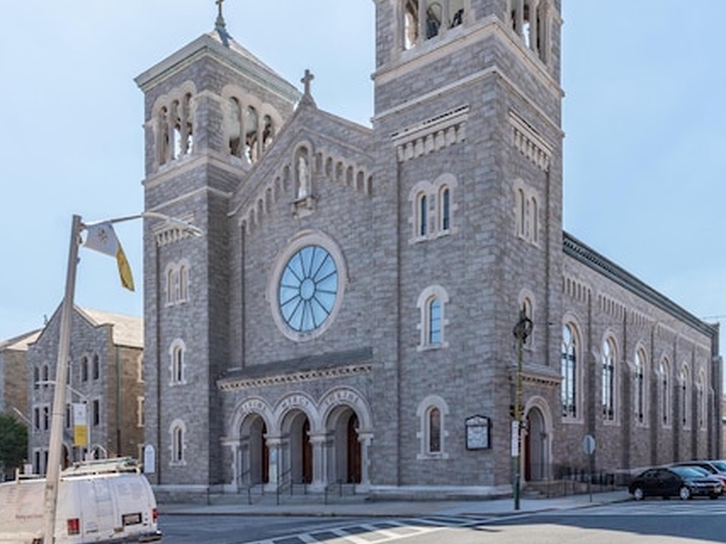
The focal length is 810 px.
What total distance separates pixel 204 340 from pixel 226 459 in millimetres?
5769

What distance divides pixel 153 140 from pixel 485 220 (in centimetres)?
2302

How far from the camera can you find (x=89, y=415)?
5094 cm

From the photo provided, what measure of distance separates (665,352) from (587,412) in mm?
16286

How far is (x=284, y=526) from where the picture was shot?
22.7 metres

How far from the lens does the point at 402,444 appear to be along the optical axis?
101ft

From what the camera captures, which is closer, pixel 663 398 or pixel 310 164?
pixel 310 164

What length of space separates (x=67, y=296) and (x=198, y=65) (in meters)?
29.0

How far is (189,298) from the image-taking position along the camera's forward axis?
4107 cm

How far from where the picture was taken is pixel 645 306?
160 feet

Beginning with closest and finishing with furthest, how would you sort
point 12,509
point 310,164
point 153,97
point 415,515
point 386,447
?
point 12,509, point 415,515, point 386,447, point 310,164, point 153,97

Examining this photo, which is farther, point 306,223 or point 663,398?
point 663,398

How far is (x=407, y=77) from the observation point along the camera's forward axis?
3293cm

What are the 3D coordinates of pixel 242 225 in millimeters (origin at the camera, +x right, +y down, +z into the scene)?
(-6017, -2347, 40864)

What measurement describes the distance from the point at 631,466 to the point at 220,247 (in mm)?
24812

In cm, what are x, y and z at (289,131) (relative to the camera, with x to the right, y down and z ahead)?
(-343, -661, 3834)

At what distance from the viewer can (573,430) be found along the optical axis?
3597cm

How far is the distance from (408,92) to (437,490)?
1556cm

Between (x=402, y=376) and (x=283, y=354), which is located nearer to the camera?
(x=402, y=376)

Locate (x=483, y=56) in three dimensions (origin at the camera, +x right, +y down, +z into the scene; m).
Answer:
(4.53, -8.06, 30.15)

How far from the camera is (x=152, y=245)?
4367cm

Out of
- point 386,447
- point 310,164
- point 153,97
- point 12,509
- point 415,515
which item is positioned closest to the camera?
point 12,509

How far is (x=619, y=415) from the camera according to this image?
1680 inches
